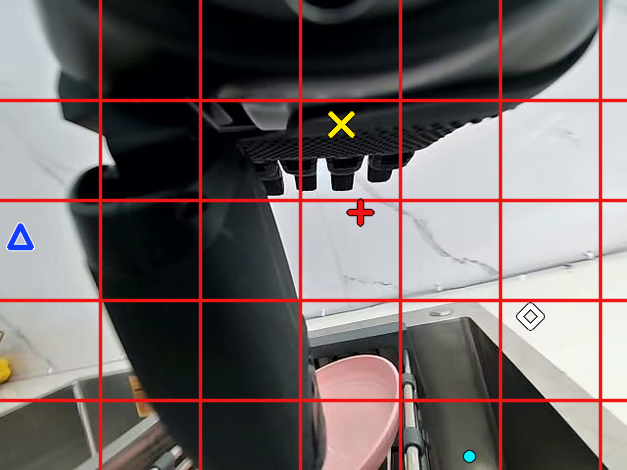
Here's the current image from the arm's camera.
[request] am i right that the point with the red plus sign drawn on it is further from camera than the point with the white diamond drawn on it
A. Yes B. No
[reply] A. Yes
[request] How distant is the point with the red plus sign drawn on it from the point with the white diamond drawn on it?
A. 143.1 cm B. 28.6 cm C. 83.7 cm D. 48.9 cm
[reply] B. 28.6 cm
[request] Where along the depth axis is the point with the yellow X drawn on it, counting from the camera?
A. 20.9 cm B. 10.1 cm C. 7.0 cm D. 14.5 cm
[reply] C. 7.0 cm
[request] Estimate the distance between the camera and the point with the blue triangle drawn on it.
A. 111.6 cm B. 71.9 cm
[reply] B. 71.9 cm
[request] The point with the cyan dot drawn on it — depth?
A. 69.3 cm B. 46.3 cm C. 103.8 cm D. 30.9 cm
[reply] D. 30.9 cm
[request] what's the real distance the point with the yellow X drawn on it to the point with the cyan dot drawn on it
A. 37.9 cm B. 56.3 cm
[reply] A. 37.9 cm
